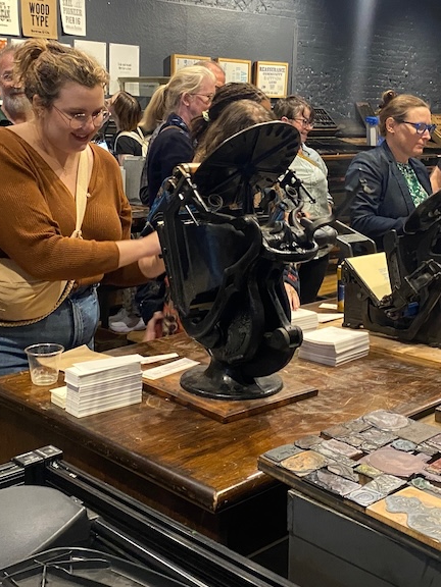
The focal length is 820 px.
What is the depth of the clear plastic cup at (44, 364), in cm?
183.4
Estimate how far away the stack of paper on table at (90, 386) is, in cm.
166.4
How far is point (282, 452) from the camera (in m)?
1.23
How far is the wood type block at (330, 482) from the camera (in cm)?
111.1
